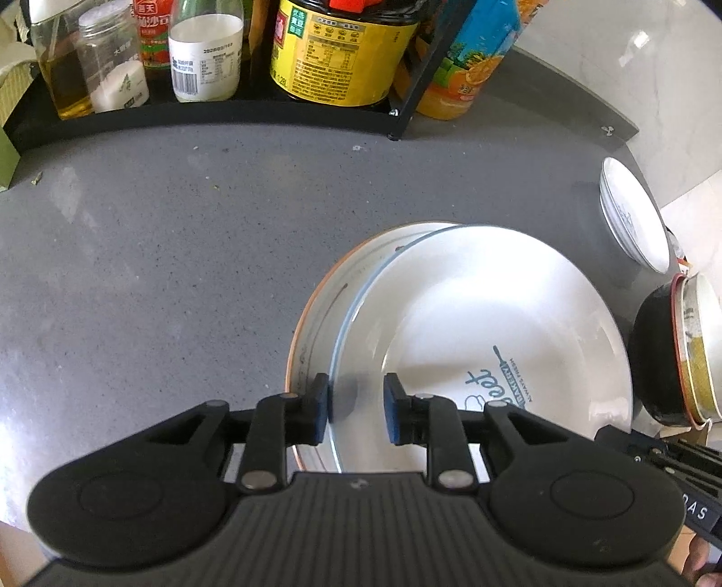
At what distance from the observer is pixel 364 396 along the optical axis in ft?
0.488

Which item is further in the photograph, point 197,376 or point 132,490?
point 197,376

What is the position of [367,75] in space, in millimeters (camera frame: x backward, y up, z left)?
(-194, 156, -7)

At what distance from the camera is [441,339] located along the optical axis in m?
0.178

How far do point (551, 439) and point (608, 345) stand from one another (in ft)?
0.523

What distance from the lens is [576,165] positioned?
35.3 centimetres

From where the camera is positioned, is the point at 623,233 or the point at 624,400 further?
the point at 623,233

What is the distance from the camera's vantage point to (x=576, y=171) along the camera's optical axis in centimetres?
34.6

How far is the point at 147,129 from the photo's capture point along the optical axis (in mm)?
201

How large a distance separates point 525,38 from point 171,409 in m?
0.569

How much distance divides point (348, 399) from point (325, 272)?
92mm

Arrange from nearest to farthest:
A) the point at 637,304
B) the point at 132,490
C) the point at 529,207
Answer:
the point at 132,490, the point at 529,207, the point at 637,304

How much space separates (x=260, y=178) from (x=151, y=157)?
0.289 ft

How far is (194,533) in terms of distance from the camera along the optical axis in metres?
0.042

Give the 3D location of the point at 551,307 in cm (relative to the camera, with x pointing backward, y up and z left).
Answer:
(-19.3, -0.4, -12.6)

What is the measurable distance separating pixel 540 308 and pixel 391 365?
10.8 centimetres

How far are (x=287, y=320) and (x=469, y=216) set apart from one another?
0.547 feet

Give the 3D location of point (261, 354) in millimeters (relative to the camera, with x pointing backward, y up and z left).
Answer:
(-183, -30, 54)

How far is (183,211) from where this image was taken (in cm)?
19.3

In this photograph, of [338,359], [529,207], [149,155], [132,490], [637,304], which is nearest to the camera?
[132,490]

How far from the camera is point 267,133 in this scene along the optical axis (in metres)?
0.228

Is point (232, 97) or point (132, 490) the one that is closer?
point (132, 490)

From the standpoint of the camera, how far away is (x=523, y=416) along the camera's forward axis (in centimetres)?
8.3
